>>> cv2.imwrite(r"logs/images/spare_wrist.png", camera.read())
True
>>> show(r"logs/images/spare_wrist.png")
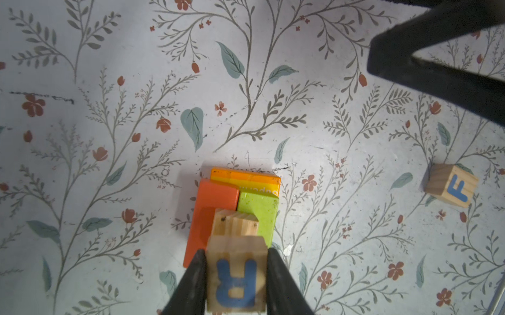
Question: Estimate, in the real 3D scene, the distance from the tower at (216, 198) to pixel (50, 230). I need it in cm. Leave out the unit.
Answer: 14.2

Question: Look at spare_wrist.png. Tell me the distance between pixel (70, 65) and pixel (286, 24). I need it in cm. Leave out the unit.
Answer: 18.2

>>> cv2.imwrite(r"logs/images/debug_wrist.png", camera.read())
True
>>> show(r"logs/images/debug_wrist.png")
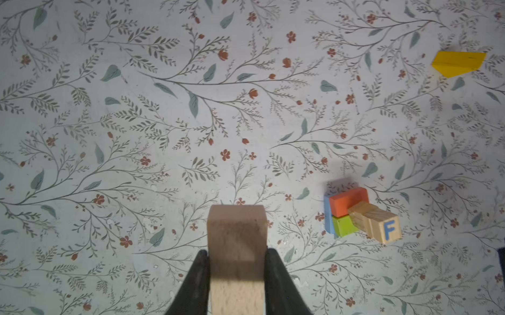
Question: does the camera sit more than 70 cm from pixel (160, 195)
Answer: nope

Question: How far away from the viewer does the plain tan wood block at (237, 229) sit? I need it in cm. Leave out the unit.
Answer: 8.6

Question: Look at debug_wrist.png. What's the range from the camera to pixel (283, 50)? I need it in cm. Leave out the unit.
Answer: 30.4

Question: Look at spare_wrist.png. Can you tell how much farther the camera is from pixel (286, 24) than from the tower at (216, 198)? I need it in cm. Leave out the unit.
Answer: 3.4

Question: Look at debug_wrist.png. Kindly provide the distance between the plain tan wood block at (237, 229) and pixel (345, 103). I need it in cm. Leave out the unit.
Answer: 32.1

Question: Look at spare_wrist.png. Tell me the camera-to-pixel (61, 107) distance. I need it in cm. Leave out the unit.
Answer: 13.3

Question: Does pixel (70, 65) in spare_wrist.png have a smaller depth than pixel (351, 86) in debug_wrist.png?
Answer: yep

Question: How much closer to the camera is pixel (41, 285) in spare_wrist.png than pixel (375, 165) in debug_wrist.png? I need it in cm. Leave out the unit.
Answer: 21.3

